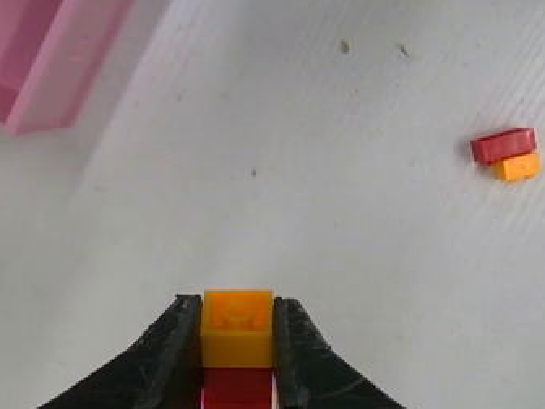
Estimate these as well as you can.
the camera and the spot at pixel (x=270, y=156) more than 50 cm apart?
No

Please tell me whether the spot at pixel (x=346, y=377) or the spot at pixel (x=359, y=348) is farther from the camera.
The spot at pixel (x=359, y=348)

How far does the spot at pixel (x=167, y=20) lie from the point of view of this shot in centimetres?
29.0 cm

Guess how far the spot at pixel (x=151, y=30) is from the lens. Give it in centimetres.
29.1 cm

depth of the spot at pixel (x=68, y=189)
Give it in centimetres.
30.0 cm

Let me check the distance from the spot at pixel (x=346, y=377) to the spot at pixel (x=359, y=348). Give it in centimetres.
22.9 cm

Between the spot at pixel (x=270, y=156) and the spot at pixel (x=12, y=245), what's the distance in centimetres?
13.2 cm

